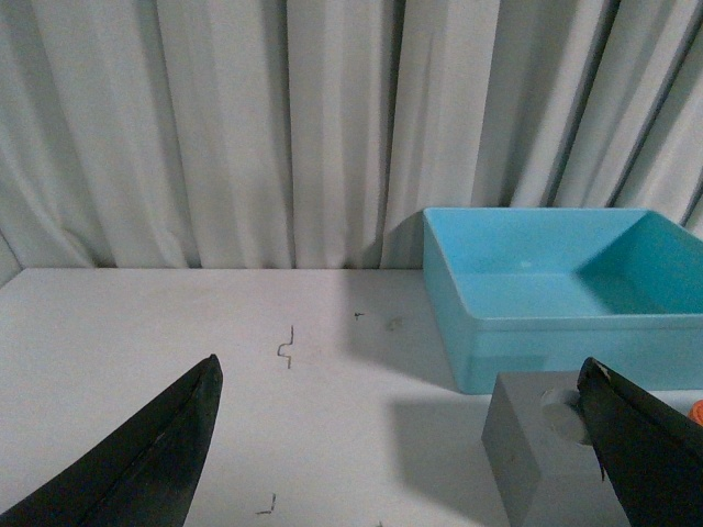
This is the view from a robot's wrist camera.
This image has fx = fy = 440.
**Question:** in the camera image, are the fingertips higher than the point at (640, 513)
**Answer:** yes

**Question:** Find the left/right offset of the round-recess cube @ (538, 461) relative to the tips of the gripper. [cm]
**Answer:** right 11.2

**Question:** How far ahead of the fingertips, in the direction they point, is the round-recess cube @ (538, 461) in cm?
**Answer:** 10.3

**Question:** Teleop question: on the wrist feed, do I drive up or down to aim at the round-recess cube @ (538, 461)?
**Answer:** down

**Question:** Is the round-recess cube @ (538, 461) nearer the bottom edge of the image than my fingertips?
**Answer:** yes

